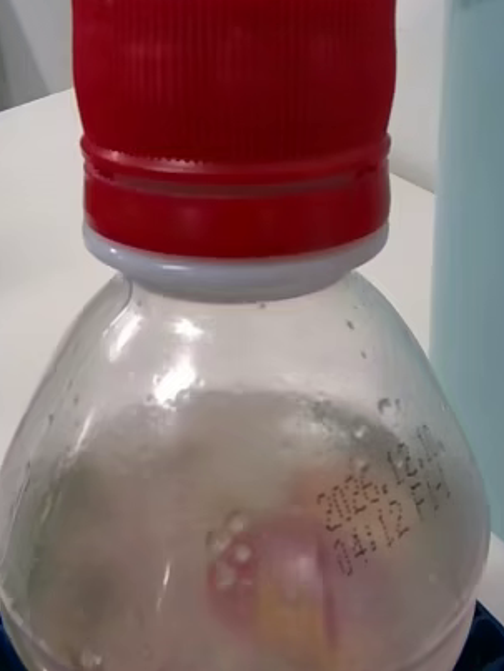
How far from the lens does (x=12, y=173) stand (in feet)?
1.825

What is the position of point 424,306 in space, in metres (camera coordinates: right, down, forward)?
(0.092, -0.015, 0.352)

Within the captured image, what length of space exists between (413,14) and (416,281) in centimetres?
17.1

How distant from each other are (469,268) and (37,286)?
0.975 ft

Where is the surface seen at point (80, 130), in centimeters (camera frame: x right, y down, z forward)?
(-15.7, -18.8, 60.8)

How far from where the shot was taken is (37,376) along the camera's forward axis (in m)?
0.349

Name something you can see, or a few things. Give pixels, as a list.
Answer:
- printed date code [381, 502]

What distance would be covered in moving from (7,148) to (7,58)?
0.975 meters

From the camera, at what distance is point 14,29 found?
4.136 feet

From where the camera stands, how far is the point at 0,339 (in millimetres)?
378

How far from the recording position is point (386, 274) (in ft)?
1.239

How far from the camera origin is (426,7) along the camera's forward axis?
398 millimetres

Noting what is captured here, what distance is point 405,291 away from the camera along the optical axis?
1.192 ft

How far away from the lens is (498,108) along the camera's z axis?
0.162 metres

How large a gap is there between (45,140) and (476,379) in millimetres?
504
